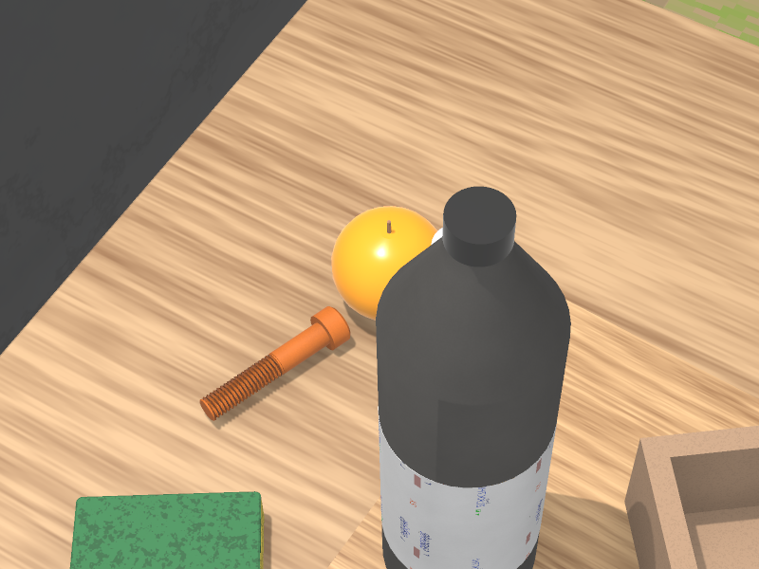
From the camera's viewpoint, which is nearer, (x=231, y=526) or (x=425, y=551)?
(x=425, y=551)

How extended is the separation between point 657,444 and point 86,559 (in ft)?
1.05

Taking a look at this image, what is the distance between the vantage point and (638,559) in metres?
0.89

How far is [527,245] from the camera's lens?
3.346 feet

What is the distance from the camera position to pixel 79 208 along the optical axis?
1066mm

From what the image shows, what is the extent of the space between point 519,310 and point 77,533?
1.104 feet

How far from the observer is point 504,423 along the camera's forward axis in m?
0.70

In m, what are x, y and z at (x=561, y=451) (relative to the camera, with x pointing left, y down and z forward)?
(-0.108, 0.100, 0.930)

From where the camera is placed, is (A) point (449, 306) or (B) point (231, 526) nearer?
(A) point (449, 306)

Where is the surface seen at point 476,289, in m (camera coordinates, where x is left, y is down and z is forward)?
(-0.041, 0.002, 0.655)

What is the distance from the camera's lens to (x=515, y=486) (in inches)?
29.77

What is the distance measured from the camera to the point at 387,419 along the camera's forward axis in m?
0.74

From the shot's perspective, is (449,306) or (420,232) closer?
(449,306)

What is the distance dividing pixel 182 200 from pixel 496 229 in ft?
1.47

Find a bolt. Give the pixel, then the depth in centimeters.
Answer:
[279,361], 94.9 centimeters

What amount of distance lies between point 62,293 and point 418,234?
237mm

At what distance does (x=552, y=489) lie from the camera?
91.6cm

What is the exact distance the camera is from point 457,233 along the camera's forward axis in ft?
2.09
